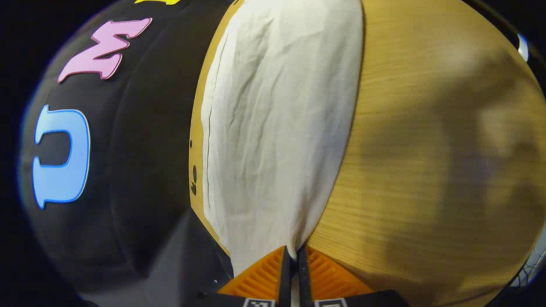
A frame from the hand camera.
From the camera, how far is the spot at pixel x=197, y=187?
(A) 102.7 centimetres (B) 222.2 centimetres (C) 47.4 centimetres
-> C
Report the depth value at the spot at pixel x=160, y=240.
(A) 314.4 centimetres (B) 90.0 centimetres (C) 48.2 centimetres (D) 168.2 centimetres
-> C
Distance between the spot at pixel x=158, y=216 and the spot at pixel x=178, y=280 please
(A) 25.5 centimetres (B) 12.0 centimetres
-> A
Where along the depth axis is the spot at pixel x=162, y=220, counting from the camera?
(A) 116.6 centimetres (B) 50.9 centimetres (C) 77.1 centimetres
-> B
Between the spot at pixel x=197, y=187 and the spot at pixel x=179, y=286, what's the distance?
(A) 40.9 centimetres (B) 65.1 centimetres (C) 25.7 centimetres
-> A
